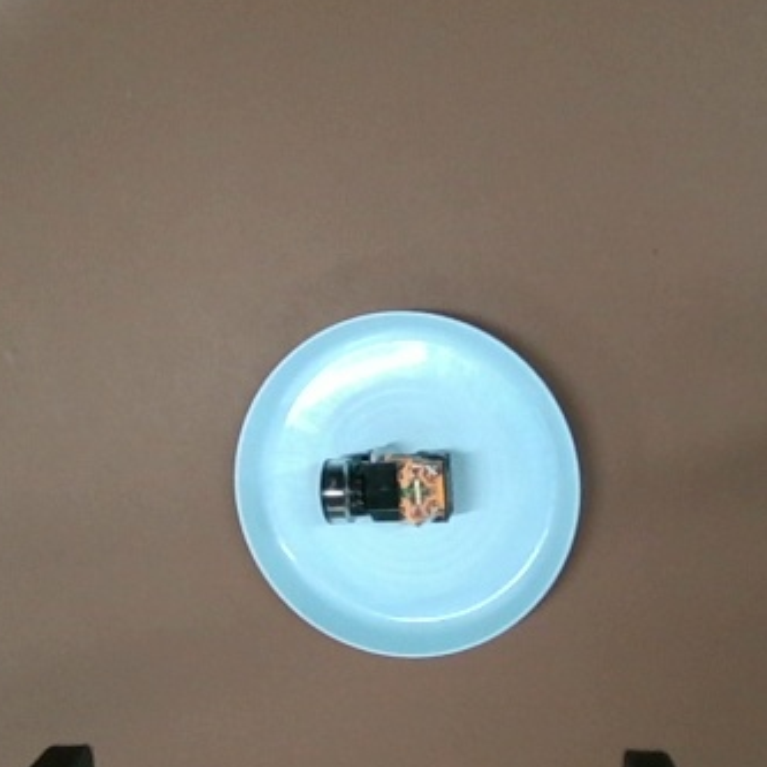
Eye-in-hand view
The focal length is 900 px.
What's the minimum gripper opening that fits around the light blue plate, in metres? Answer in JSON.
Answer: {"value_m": 0.185}
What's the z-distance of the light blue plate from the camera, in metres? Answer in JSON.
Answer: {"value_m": 0.477}
